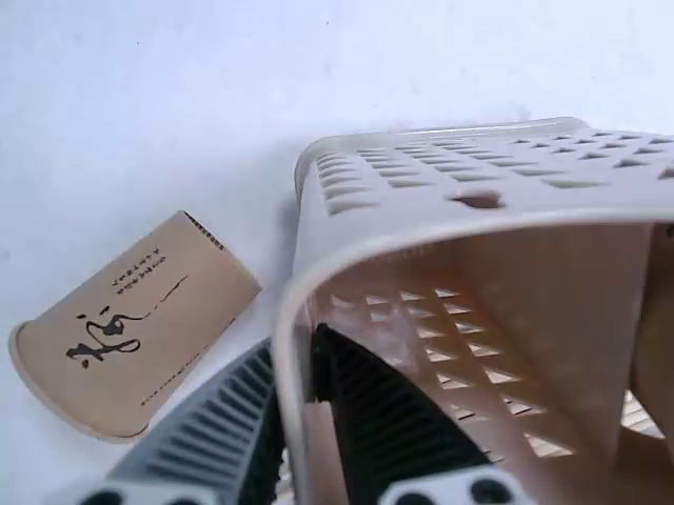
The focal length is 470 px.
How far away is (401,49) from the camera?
265 millimetres

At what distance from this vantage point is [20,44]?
27.4cm

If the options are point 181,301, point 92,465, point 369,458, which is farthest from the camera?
point 92,465

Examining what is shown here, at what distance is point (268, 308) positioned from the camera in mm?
262

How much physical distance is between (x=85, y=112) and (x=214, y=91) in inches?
2.93

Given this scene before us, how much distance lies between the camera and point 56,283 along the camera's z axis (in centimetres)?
26.8

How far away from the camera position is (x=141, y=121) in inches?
10.62

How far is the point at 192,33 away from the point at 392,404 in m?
0.250

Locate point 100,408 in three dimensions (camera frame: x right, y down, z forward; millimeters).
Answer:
(-92, 60, 186)

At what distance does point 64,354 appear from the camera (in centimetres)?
18.5

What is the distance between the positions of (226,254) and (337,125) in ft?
0.346

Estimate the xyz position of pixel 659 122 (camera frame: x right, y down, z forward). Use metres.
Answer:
(0.173, -0.071, 0.256)

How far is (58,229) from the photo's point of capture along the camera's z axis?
0.883 feet

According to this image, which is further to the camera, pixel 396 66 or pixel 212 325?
pixel 396 66

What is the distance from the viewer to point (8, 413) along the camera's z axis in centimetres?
26.6

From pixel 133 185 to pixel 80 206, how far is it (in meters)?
0.032

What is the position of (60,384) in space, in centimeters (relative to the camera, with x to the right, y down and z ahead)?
(-10.6, 5.0, 18.2)

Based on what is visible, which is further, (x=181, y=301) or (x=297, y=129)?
(x=297, y=129)

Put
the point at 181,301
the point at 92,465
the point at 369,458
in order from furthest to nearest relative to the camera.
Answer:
the point at 92,465 → the point at 181,301 → the point at 369,458

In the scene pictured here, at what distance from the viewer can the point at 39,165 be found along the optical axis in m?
0.271

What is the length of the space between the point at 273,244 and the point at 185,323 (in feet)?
0.259

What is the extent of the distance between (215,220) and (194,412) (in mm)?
182

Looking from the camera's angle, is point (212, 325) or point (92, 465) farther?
point (92, 465)
